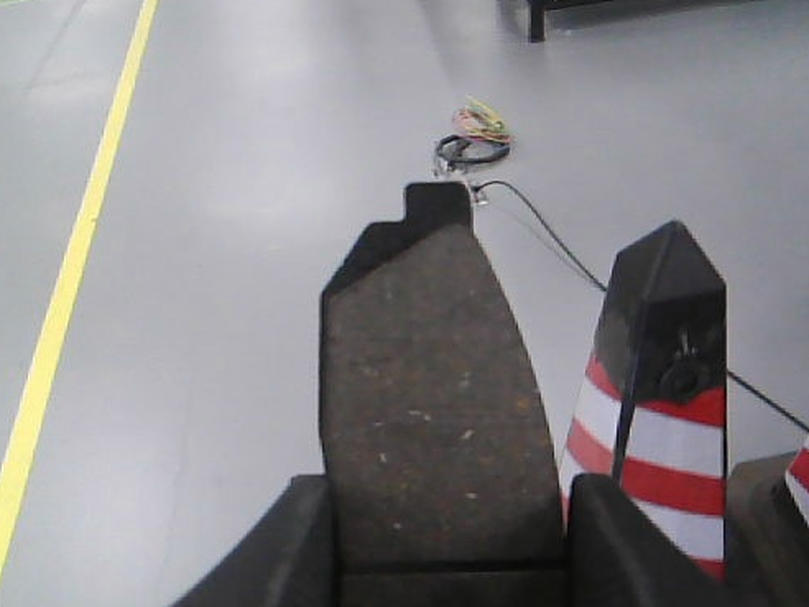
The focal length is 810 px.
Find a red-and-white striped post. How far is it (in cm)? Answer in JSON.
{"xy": [647, 426], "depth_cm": 85.9}
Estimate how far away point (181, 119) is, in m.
2.504
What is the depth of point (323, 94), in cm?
254.4
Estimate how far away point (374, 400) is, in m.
0.128
